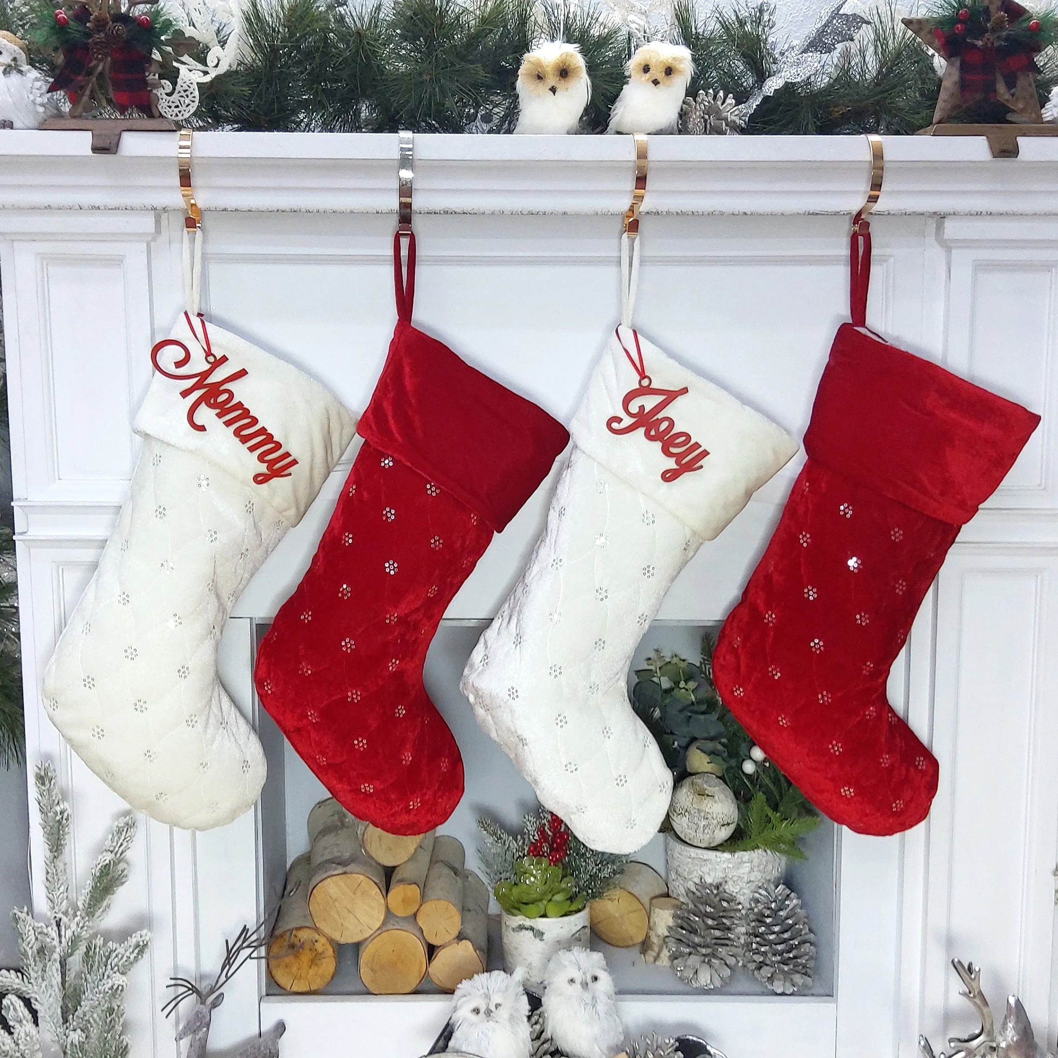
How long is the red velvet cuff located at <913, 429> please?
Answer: 17.3 cm.
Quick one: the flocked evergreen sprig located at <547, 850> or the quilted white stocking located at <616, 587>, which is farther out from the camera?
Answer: The flocked evergreen sprig.
